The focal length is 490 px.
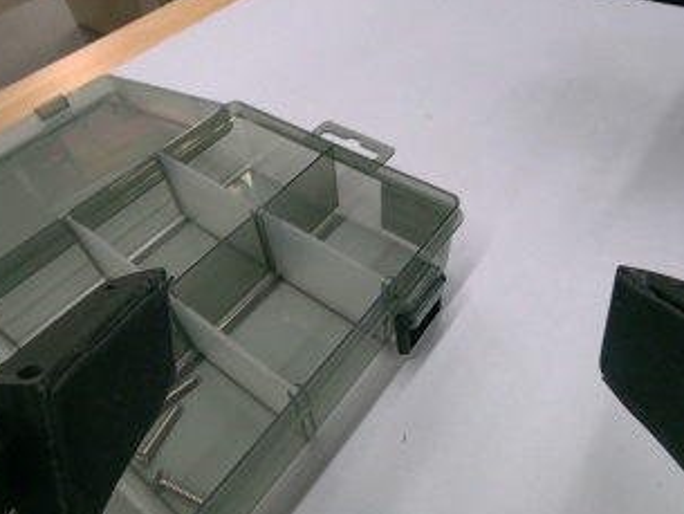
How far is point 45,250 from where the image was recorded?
194mm

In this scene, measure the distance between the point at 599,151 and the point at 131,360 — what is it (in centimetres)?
26.4

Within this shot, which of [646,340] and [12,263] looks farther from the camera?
[12,263]

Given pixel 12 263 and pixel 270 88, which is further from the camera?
pixel 270 88

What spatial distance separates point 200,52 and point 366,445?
1.003 ft

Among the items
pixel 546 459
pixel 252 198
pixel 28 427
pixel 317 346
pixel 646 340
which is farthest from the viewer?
pixel 252 198

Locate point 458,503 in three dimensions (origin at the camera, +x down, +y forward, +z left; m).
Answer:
(0.080, 0.158, -0.038)

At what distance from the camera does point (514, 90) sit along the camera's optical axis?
30.2 centimetres

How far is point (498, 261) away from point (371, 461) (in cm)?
10.5

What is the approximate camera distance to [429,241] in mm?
175

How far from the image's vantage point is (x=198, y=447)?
17.2 cm

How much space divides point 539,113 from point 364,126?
10.3 cm

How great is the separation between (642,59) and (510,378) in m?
0.253

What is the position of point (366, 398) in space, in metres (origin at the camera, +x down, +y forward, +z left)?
(0.053, 0.182, -0.009)

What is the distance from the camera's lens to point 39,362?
0.060m

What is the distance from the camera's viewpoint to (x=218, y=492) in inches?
4.95

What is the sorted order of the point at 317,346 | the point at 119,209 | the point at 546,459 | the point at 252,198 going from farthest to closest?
the point at 252,198 > the point at 119,209 > the point at 317,346 > the point at 546,459

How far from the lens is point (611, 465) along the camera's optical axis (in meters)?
0.162

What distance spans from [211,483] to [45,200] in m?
0.184

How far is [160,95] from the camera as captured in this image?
285 millimetres

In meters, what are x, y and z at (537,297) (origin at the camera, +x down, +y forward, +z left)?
(0.017, 0.206, -0.082)

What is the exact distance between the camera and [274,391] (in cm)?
15.5

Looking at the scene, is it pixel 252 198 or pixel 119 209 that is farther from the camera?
pixel 252 198
